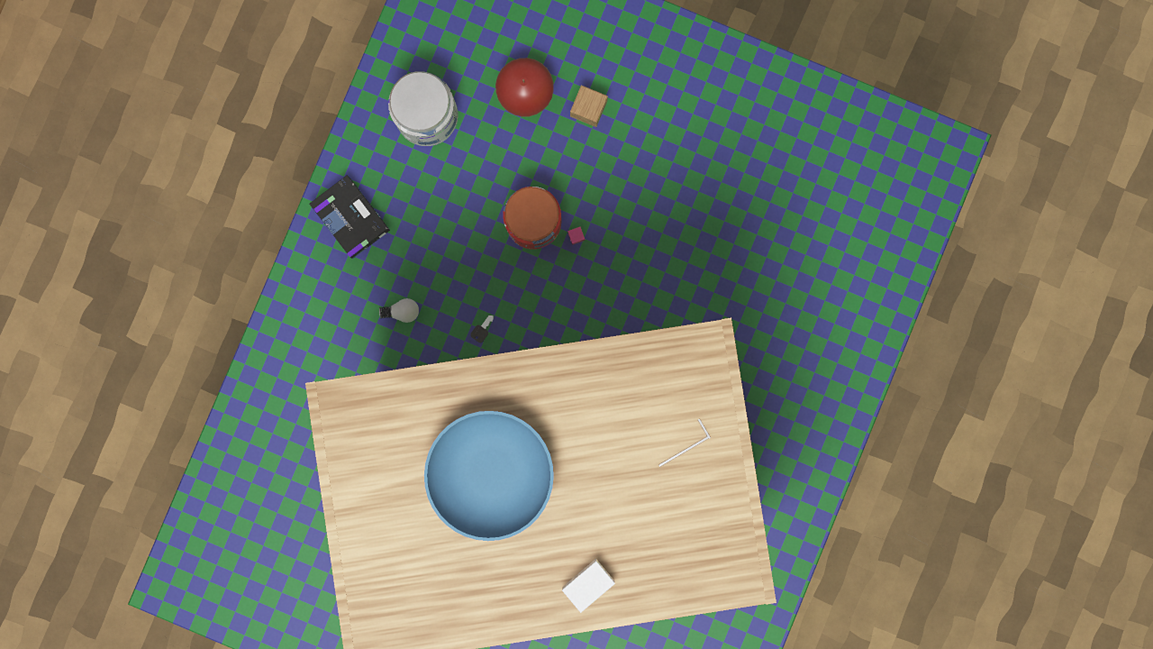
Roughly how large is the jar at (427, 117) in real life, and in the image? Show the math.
Physical size ≈ 10.4 cm
Edges: (406, 74), (440, 142)
Size in the image = √((440 - 406)² + (142 - 74)²) = 76 px
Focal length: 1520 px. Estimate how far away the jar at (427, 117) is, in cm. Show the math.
Distance = focal length · physical size / size in the image = 1520 · 10.4 / 76 = 208.0 cm
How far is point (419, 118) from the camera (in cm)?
200.4
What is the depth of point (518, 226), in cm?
200.8
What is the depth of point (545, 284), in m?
2.10
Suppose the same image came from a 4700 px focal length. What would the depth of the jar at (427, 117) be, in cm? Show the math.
Distance = focal length · physical size / size in the image = 4700 · 10.4 / 76 = 643.2 cm
